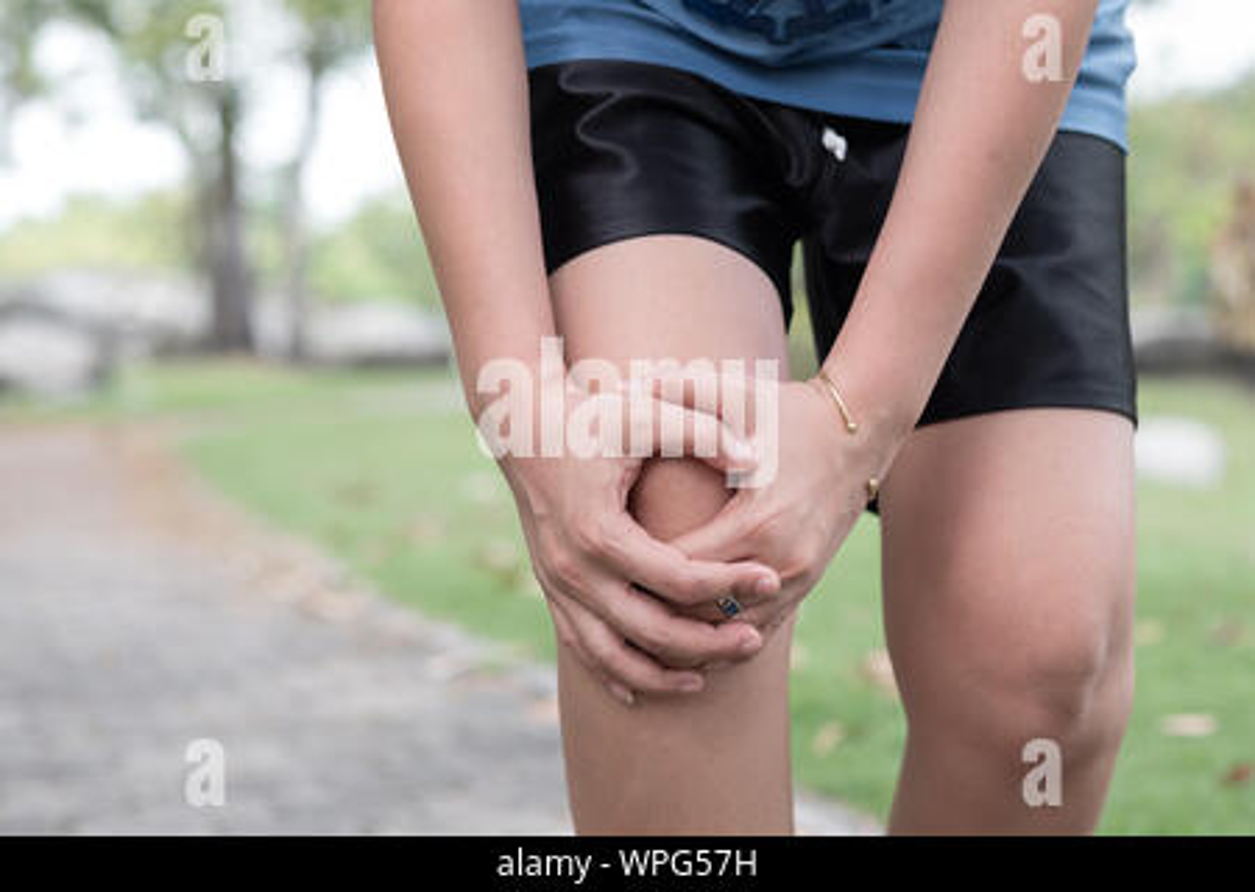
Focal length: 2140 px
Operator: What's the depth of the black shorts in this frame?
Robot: 1.34 m
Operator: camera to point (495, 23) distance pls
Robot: 1.24 m
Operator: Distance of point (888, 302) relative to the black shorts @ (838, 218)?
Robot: 0.17 m
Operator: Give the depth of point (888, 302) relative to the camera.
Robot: 1.18 m
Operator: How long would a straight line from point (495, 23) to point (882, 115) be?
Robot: 0.26 m
